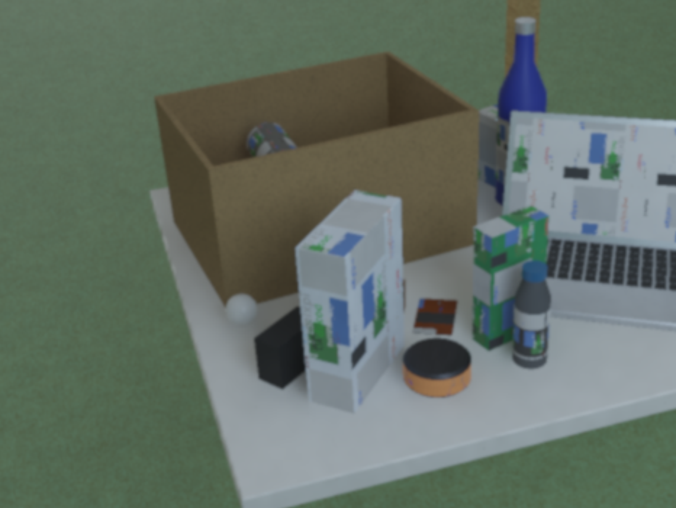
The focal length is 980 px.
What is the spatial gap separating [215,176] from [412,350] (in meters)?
0.340

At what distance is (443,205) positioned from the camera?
1.446 m

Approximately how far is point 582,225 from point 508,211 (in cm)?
11.3

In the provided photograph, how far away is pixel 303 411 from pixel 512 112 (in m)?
0.589

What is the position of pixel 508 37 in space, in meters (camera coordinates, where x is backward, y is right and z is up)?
(-2.838, 0.493, 0.628)

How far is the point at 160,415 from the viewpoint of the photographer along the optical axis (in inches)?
84.44

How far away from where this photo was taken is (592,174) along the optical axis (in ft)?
4.793

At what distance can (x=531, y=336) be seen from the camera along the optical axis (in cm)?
120.5

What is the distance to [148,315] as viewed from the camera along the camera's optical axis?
8.171 ft

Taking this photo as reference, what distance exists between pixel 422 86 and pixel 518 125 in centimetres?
16.2

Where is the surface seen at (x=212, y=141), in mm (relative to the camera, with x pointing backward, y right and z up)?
(-1575, -201, 180)

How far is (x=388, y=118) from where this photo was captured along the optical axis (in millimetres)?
1684

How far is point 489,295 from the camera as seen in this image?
1.224 meters

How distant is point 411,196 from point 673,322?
1.311ft

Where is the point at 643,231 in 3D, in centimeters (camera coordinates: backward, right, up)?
(-145.0, 45.2, 3.3)

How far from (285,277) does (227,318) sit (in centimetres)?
10.1

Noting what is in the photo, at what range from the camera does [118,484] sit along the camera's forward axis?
1.967 metres

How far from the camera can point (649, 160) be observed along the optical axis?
1436 millimetres
